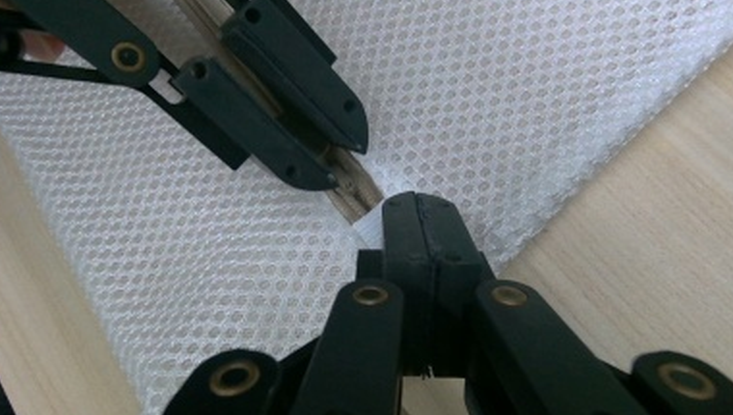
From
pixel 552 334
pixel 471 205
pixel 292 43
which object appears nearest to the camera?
pixel 552 334

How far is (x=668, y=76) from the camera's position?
4.27 inches

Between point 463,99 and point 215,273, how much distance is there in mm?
87

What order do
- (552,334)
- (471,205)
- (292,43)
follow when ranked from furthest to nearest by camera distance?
(471,205), (292,43), (552,334)

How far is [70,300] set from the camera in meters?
0.13

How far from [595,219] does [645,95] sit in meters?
0.04

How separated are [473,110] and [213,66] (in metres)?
0.07

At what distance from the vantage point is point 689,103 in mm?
109

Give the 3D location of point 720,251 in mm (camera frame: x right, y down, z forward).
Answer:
(88, 11, 101)

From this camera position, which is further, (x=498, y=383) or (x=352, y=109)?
(x=352, y=109)

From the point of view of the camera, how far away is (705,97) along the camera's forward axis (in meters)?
0.11

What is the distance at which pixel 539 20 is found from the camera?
0.12m

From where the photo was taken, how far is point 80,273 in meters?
0.13

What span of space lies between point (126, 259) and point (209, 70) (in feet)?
0.25

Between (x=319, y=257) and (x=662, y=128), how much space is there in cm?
9.9

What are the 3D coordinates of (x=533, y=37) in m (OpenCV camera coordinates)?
(0.048, -0.049, 0.118)

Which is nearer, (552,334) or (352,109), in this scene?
(552,334)

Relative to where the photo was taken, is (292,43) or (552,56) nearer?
(292,43)

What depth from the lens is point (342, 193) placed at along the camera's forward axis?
118mm

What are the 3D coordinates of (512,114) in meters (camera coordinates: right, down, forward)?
(0.040, -0.026, 0.115)

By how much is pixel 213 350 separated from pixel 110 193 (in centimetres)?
6.5

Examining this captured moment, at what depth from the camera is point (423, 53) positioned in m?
0.12

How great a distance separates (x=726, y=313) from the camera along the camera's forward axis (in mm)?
98
